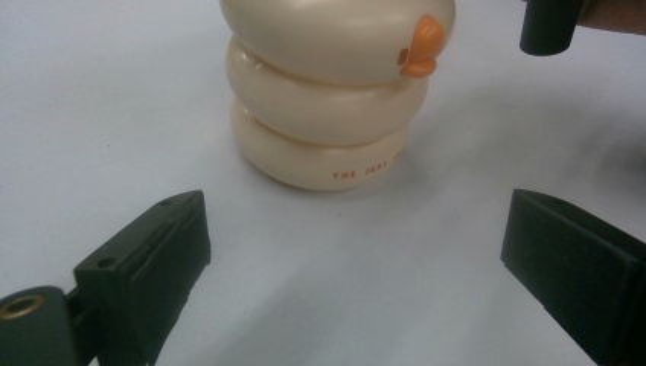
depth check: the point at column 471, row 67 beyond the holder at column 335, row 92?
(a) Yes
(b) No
a
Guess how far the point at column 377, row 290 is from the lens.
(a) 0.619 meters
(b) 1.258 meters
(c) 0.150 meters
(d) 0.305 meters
c
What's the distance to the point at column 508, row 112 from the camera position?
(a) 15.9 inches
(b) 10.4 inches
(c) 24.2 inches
b
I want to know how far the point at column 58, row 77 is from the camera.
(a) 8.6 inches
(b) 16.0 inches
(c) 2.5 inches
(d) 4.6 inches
a
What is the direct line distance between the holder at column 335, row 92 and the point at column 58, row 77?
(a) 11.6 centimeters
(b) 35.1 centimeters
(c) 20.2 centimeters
c
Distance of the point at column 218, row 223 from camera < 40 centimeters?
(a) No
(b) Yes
b
